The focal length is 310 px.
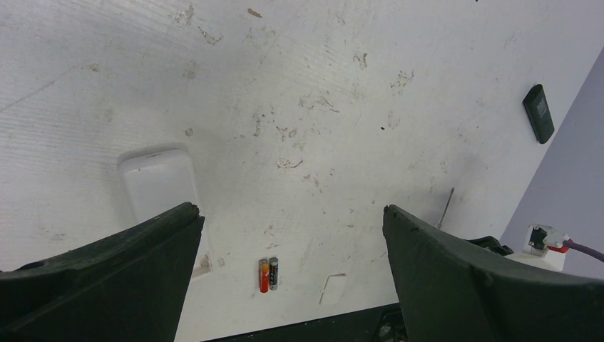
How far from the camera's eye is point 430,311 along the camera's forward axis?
92 mm

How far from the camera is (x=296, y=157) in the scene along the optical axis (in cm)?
32.3

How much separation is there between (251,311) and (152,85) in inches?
11.01

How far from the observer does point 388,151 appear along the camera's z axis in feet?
1.297

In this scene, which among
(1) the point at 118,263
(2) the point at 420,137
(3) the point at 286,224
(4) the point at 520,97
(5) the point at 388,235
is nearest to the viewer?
(1) the point at 118,263

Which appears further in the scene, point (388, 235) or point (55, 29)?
point (55, 29)

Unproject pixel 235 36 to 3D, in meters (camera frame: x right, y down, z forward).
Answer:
(-0.053, -0.108, 0.248)

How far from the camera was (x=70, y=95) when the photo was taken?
20.6 cm

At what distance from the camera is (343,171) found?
1.200 feet

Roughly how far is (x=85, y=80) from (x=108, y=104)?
0.020 metres

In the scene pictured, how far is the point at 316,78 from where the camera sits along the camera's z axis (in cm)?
30.1

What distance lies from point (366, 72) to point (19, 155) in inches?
11.88

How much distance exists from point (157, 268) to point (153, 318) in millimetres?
16

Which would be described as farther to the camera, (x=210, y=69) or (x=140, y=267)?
(x=210, y=69)

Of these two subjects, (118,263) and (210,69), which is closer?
(118,263)

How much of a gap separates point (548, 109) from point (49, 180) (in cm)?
72.6

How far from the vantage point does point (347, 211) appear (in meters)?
0.397

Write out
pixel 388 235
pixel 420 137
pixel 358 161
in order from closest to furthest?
pixel 388 235, pixel 358 161, pixel 420 137

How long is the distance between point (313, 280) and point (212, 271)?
5.92 inches

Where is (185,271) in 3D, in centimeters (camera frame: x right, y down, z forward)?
(-4.9, 4.2, 12.8)

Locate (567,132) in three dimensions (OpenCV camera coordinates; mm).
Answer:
(588, -84, 678)

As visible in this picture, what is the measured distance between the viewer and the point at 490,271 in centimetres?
7.0

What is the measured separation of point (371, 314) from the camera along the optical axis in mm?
529
